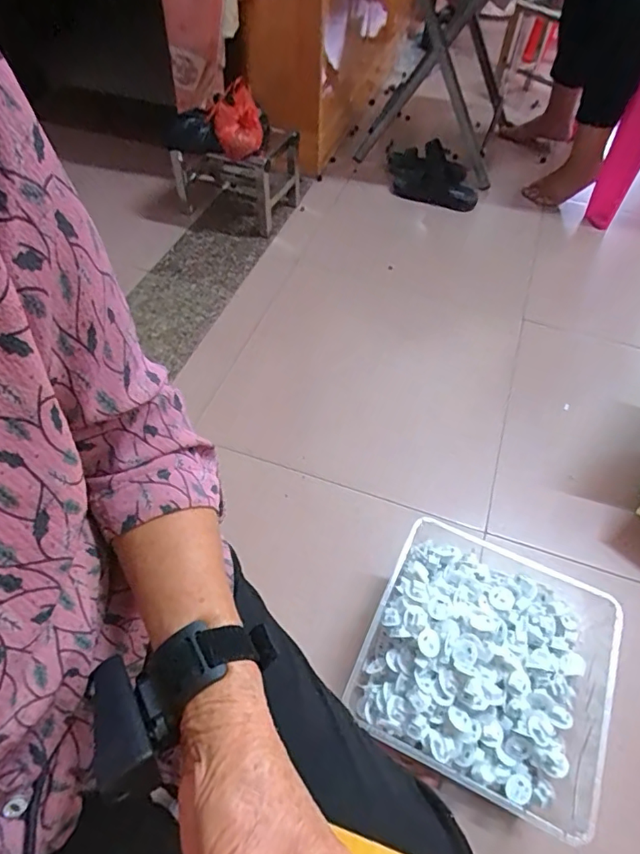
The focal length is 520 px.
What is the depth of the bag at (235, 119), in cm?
131.4
